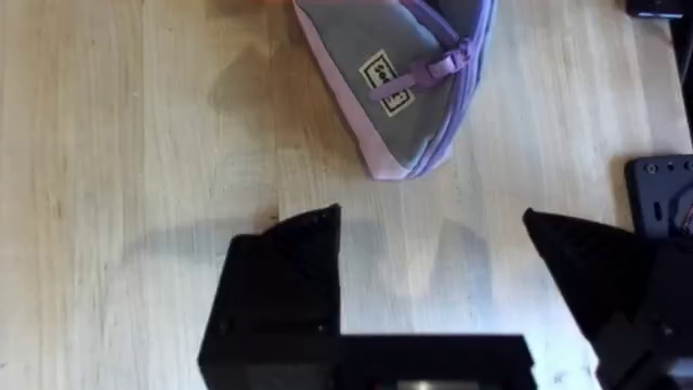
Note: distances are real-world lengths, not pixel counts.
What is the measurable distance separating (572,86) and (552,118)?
37 mm

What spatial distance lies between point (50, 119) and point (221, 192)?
12.8 centimetres

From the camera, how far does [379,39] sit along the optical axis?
0.245 meters

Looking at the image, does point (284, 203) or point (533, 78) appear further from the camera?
point (533, 78)

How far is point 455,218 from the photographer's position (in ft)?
1.013

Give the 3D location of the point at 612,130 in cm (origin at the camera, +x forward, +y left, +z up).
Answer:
(33.9, -23.2, 5.9)

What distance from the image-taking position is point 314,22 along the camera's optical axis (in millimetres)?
270

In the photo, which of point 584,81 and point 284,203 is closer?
point 284,203

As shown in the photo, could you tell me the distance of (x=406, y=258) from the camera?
29.9 cm

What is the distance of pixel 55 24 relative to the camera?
0.939 ft

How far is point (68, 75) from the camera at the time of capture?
282 mm

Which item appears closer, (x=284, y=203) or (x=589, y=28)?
(x=284, y=203)

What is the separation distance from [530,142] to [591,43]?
113 mm

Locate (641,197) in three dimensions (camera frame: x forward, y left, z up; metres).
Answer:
(0.324, -0.245, 0.001)

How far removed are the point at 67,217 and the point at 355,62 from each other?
22.2 cm

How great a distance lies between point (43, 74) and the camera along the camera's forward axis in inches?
11.03

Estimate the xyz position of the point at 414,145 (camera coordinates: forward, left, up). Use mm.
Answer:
(256, -46, 35)

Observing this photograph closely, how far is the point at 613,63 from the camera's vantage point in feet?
1.144

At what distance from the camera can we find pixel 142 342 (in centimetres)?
26.4

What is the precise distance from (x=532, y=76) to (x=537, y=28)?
0.147 feet

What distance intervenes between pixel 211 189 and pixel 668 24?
0.429 meters
